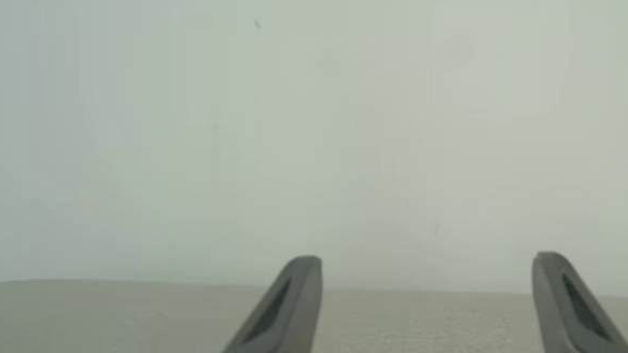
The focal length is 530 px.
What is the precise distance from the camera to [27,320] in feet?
1.825

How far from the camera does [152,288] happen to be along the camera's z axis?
58.1cm

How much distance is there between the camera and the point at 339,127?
2.091ft

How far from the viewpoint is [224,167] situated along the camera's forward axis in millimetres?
718

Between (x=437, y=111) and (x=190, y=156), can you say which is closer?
(x=437, y=111)

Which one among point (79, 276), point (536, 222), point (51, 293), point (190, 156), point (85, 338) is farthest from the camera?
point (79, 276)

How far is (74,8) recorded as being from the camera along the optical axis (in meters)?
0.750

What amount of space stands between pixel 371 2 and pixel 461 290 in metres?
0.340

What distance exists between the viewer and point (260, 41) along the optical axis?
654mm

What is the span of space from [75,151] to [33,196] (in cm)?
12.0

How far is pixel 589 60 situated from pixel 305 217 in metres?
0.378

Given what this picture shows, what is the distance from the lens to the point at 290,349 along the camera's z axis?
9.0cm

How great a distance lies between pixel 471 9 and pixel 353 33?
5.09 inches

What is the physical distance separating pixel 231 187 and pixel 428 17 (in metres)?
0.325

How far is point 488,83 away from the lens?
0.553m

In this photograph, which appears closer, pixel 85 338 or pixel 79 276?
pixel 85 338

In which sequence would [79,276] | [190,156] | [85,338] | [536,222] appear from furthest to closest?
[79,276], [190,156], [536,222], [85,338]

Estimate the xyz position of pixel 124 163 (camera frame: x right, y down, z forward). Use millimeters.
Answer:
(-241, -14, 783)

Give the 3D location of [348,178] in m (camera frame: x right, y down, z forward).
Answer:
(0.042, 0.001, 0.651)

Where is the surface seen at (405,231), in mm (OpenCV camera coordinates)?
(109, 65, 637)

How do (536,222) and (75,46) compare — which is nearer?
(536,222)

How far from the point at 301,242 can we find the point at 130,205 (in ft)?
0.820

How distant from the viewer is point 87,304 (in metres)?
0.570
